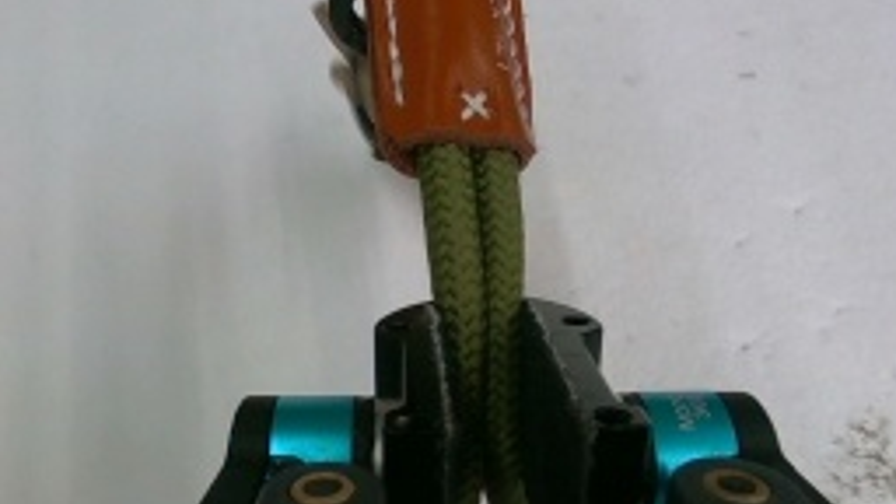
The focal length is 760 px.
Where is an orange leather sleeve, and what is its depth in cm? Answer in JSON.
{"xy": [446, 29], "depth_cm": 8.6}
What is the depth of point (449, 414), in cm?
7.8
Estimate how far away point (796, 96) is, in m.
0.206
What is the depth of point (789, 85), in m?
0.208
